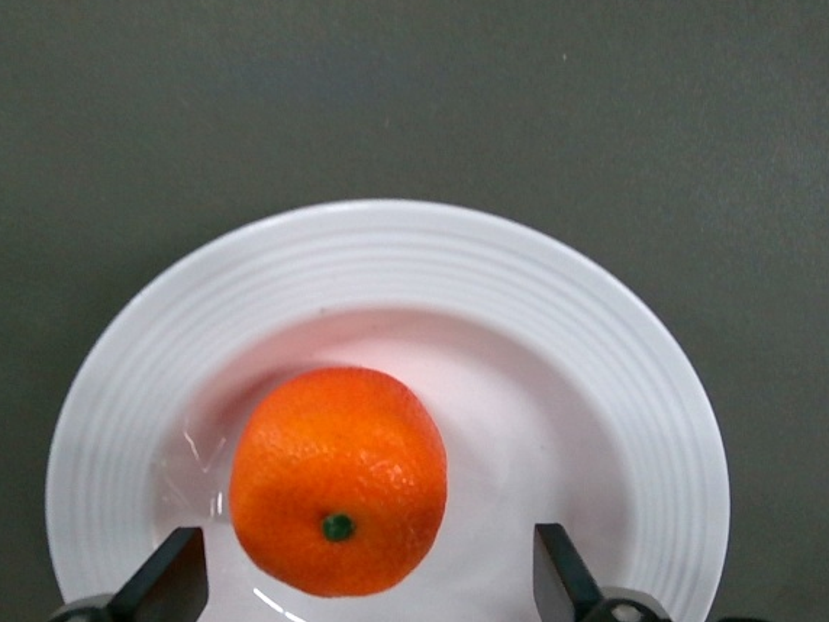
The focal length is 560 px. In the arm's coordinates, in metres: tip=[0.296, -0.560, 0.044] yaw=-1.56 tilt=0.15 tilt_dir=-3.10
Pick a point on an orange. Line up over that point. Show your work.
Orange: at (338, 482)
Spot straight below the gripper: (371, 562)
Gap right in the image ~ -0.007 m
Gap up in the image ~ 0.032 m
Image right, in the arm's axes = (cos(yaw), sin(yaw)) = (cos(-1.56), sin(-1.56)) = (0.011, -1.000)
Image up, in the arm's axes = (-sin(yaw), cos(yaw)) = (1.000, 0.011)
Move = gap right * image right + gap up * image up = -0.007 * (0.011, -1.000) + 0.032 * (1.000, 0.011) = (0.032, 0.007) m
Goal = tip + move = (0.296, -0.560) + (0.032, 0.007) = (0.328, -0.553) m
Length of the move = sqrt(0.032**2 + 0.007**2) = 0.033 m
Lined up to begin with (within 0.02 m)? 0.033 >= 0.02, so no
